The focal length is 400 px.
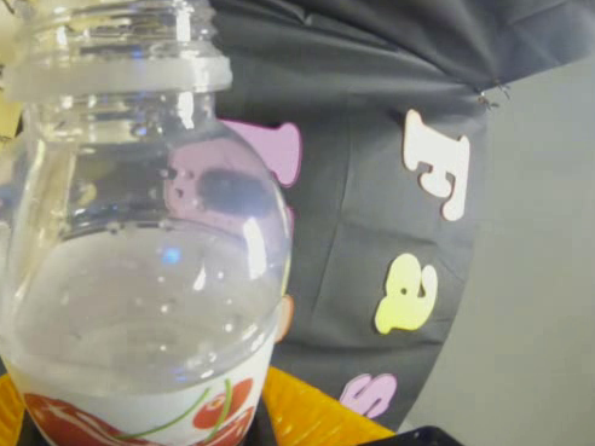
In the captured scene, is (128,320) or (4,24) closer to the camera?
(128,320)

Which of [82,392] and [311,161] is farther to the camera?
[311,161]

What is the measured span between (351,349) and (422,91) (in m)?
0.946

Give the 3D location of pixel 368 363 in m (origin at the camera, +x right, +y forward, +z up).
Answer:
(0.240, 1.115, -0.467)

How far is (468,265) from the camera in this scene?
1373 mm

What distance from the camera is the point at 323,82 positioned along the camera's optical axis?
1.018 m

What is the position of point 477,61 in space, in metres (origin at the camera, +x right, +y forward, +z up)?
(0.699, 1.202, 0.610)

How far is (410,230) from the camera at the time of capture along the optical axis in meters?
1.178

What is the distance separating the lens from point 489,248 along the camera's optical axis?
1434 mm

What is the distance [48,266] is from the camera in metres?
0.062

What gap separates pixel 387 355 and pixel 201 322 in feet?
4.003

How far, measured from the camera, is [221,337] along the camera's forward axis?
74 millimetres

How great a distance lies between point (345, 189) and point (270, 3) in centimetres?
59.9

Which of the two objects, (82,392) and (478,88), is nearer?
(82,392)

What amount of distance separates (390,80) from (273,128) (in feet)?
1.631

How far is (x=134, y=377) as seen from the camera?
0.218ft

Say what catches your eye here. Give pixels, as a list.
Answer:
- clear plastic bottle (128, 262)

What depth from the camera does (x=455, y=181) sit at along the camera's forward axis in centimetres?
131.4
